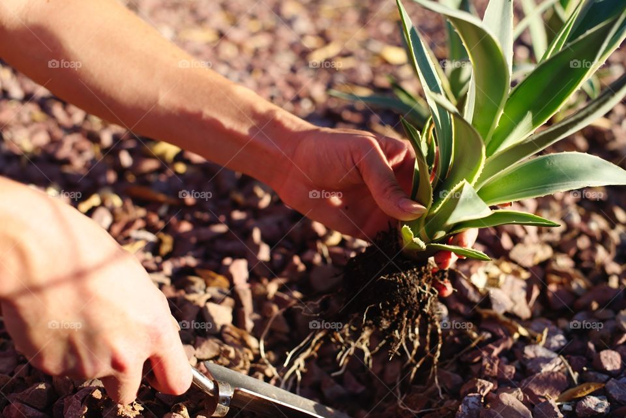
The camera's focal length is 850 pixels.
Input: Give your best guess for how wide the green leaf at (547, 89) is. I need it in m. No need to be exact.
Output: That'd be about 0.03 m.
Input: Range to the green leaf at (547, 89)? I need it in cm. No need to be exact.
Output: 65 cm from the camera.
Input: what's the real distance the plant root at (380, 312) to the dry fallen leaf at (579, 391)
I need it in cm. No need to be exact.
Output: Around 18 cm.
